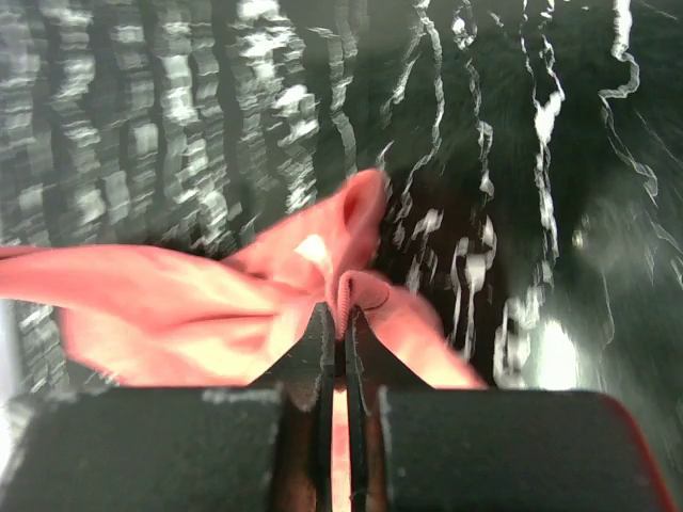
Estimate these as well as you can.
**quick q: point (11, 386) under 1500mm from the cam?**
yes

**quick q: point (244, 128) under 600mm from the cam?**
yes

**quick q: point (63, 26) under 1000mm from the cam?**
yes

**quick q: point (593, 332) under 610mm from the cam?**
yes

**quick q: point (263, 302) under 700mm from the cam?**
yes

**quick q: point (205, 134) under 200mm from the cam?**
no

